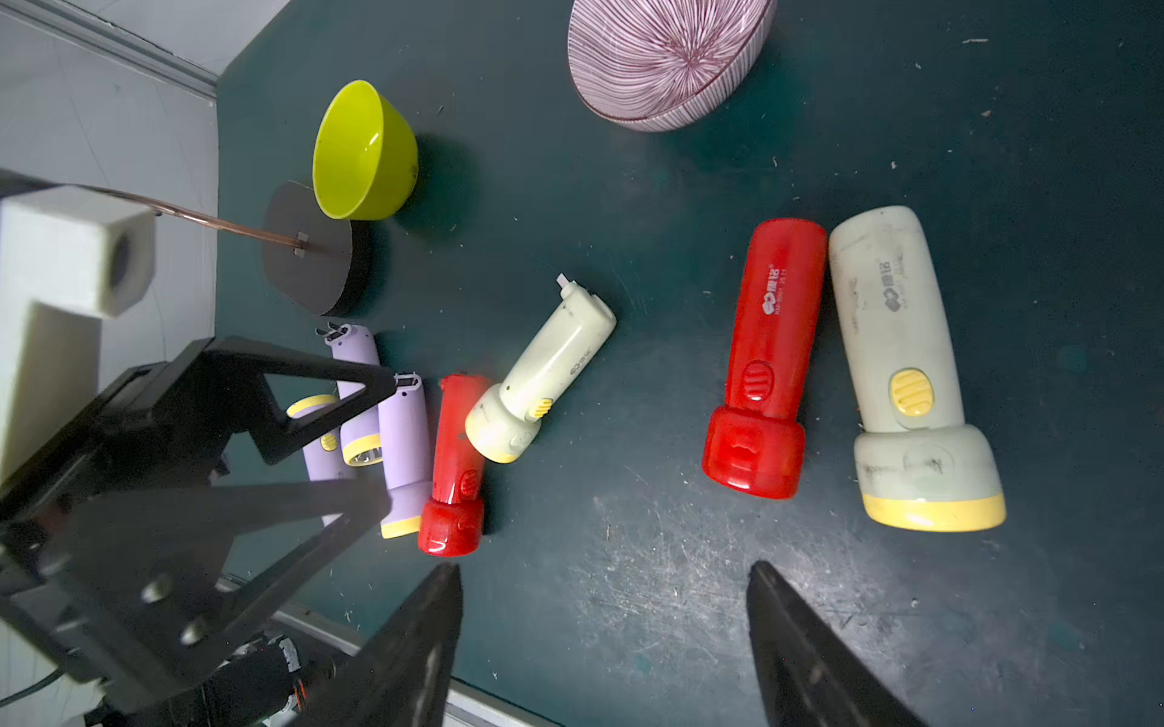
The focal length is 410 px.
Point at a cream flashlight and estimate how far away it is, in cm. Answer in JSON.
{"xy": [548, 371], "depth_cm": 25.7}
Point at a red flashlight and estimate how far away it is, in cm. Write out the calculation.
Pixel: (765, 358)
Edge pixels: (747, 493), (787, 219)
Span in the image = √((787 - 747)² + (493 - 219)²) = 277 px
True span ≈ 12.0 cm
Depth = focal length · true span / span in the image = 410 · 12.0 / 277 = 17.8 cm
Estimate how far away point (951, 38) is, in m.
0.191
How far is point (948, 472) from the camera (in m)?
0.149
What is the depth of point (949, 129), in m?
0.189
